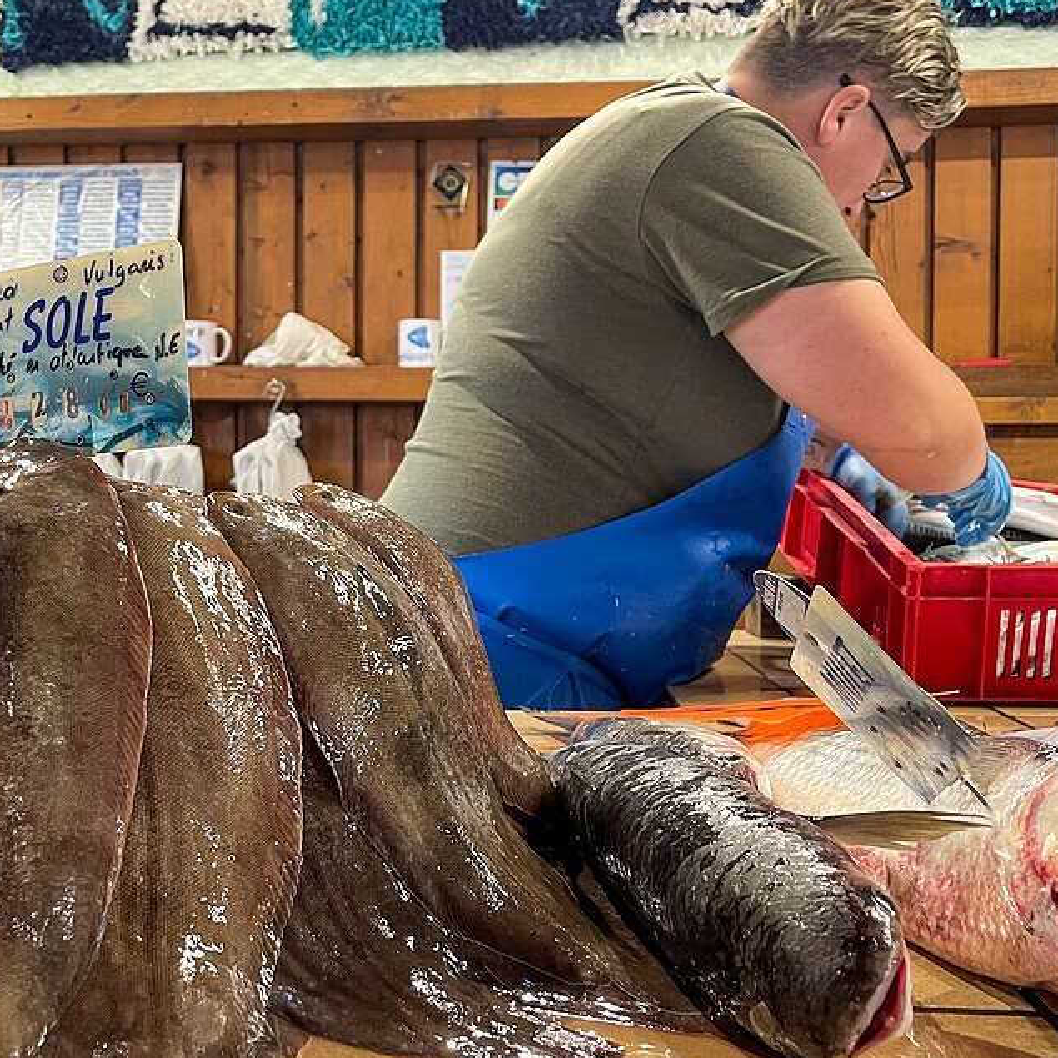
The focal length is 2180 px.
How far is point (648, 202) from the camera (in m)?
1.978
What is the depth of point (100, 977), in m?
1.279
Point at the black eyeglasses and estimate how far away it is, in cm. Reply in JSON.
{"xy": [897, 160], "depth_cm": 216.2}
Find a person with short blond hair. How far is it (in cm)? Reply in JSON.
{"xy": [697, 347], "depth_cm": 202.7}
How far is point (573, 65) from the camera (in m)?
3.060
